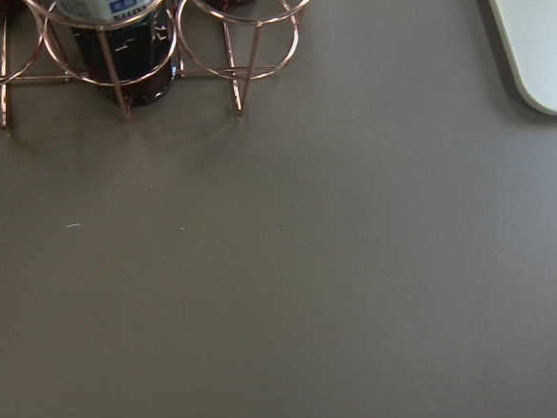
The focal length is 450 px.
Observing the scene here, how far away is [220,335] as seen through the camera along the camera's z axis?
0.318 meters

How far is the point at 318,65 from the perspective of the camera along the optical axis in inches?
15.64

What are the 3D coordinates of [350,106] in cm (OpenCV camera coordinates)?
(6.2, -8.9, 39.1)

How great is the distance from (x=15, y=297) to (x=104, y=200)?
0.089 m

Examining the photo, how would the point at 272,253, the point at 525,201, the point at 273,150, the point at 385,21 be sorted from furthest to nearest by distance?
the point at 385,21 → the point at 525,201 → the point at 273,150 → the point at 272,253

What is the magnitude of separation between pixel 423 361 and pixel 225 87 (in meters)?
0.269

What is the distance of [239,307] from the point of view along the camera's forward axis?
32.6 cm

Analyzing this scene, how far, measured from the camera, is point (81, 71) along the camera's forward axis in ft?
1.157

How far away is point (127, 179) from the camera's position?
1.105 feet

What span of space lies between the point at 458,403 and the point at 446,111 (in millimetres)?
245

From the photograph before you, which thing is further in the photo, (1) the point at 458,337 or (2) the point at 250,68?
(1) the point at 458,337

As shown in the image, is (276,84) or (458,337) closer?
(458,337)

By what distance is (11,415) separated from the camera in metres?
0.279

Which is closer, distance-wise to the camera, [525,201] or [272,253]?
[272,253]

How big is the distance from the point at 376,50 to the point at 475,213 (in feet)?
0.561

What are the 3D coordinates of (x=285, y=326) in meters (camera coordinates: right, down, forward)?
(0.005, 0.087, 0.328)

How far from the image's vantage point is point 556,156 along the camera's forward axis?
41.6 centimetres

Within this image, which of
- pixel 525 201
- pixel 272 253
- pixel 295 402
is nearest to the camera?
pixel 295 402

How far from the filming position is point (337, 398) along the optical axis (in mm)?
320

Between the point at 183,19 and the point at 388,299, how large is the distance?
0.289 metres

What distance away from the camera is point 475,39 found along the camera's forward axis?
438 millimetres

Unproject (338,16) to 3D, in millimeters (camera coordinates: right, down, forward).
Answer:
(56, -177, 417)

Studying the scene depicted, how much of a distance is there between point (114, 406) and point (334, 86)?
30.4cm
